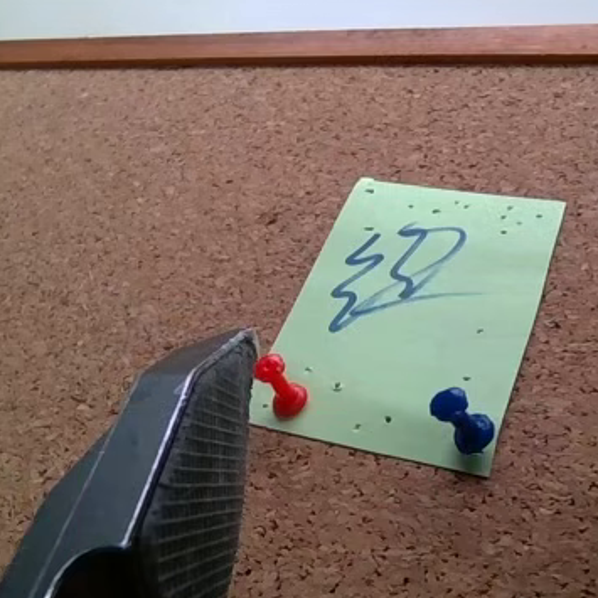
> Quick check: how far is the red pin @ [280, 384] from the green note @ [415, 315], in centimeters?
They're about 3.4 cm apart.
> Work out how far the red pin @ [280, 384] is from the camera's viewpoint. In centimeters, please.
It's about 12.9 cm away.
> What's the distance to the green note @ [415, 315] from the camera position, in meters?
Depth: 0.144 m.
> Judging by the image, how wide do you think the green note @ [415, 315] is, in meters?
It's about 0.053 m across.
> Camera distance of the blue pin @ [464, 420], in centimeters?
Looks like 11.7 cm.
